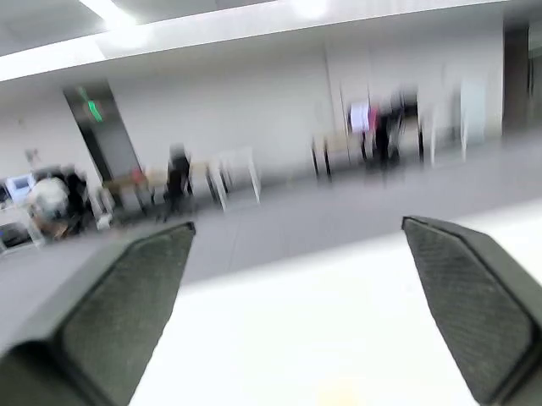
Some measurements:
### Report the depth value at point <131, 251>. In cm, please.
6.4

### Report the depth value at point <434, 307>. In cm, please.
8.1

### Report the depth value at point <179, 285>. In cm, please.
8.7

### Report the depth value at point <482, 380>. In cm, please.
5.9

